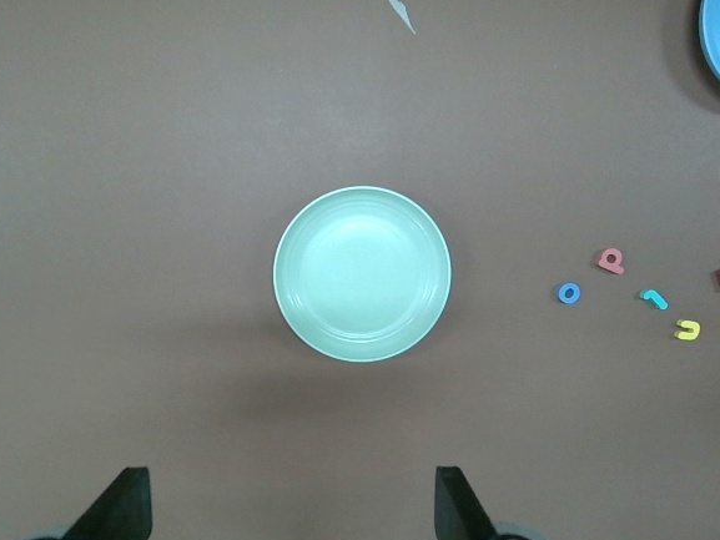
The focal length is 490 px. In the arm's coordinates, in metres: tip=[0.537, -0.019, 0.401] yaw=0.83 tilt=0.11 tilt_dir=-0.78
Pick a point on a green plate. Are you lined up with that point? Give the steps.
Green plate: pixel (361, 261)
Where the gripper would land: (316, 279)
Offset right in the image ≈ 0.051 m
Offset up in the image ≈ 0.020 m
Image right, in the arm's axes = (cos(yaw), sin(yaw)) = (cos(0.83), sin(0.83)) = (0.675, 0.738)
Image up, in the arm's axes = (-sin(yaw), cos(yaw)) = (-0.738, 0.675)
Move = offset right · image right + offset up · image up = 0.051 · (0.675, 0.738) + 0.020 · (-0.738, 0.675) = (0.020, 0.051) m
New position = tip + move = (0.537, -0.019) + (0.020, 0.051) = (0.557, 0.032) m
Distance to move = √(0.020² + 0.051²) = 0.055 m
Lined up (within 0.02 m)? 0.055 ≥ 0.02, so no
